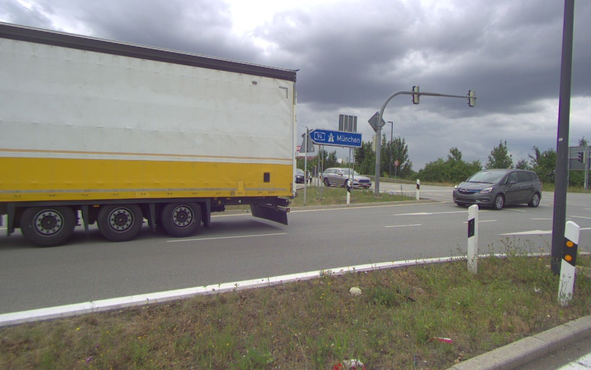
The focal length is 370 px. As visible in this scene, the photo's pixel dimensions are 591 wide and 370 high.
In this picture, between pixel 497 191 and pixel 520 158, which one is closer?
pixel 497 191

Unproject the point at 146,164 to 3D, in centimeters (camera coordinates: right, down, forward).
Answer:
(-323, -43, 789)

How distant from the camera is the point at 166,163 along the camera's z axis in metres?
8.10

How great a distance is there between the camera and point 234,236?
8364mm

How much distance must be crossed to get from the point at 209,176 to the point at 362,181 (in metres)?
20.1

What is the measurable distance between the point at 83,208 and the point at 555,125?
951cm

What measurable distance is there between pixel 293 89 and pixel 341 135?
1034 centimetres

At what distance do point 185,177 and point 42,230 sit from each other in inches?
147

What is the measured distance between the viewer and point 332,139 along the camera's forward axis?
768 inches

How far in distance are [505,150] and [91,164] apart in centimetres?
4694

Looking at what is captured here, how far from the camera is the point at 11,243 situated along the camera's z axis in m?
7.03

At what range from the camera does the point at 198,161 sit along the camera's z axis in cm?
848

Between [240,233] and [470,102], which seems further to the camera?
[470,102]

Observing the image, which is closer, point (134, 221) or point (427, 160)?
point (134, 221)

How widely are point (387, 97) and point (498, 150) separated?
3026 cm

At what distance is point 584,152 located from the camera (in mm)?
33925

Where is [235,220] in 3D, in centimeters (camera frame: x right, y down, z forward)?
(-176, 99, 1083)

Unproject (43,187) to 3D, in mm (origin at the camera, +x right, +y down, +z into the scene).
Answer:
(-4922, 45, 7057)

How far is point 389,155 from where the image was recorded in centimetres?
5410

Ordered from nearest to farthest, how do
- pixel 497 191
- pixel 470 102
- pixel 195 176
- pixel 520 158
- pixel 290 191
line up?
pixel 195 176, pixel 290 191, pixel 497 191, pixel 470 102, pixel 520 158

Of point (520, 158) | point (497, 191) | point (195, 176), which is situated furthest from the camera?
point (520, 158)

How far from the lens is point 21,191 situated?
22.1 ft

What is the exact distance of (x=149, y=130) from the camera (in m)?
7.88
